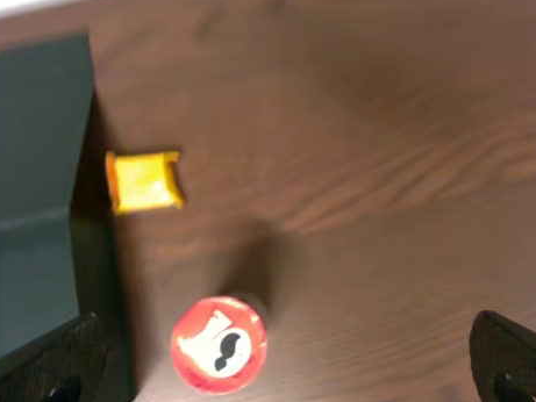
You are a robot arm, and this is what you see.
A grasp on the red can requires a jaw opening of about 2.9 inches.
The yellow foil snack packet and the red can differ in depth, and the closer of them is the red can.
